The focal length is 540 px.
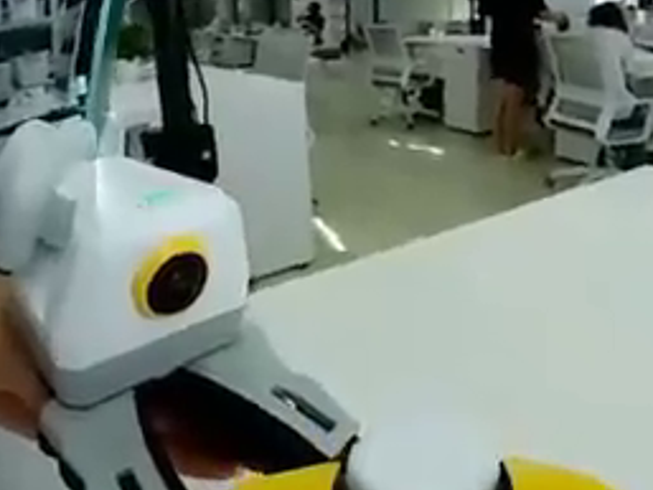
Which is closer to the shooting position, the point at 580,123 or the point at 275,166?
the point at 275,166

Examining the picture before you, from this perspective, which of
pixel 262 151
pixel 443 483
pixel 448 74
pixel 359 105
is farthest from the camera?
pixel 359 105

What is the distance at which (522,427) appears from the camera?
1.097ft

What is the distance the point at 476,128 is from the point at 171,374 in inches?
166.79

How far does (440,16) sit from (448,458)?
565.4 cm

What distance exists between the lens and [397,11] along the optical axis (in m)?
5.062

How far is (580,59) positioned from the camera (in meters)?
2.572

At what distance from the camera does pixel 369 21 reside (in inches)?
199.91

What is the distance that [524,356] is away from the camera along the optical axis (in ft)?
1.329

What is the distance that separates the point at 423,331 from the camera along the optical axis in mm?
455

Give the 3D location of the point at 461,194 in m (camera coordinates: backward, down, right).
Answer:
(-2.989, -0.291, 0.766)

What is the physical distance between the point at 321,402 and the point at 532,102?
142.00 inches

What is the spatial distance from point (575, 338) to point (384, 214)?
2.385m

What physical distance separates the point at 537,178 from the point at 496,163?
0.373 metres

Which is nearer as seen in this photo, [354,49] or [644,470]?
[644,470]

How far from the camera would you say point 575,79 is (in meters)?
2.642

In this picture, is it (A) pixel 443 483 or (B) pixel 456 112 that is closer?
(A) pixel 443 483

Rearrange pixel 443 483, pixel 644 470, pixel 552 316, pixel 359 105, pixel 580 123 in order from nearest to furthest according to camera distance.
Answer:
pixel 443 483, pixel 644 470, pixel 552 316, pixel 580 123, pixel 359 105

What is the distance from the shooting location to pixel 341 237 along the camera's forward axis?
8.434 ft

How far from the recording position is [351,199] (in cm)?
302.6

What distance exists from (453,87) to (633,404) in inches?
165.80

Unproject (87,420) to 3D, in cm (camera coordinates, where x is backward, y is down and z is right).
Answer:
(-15.1, 5.5, -7.6)

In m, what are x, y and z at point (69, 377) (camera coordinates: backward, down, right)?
(-0.142, 0.039, -0.076)
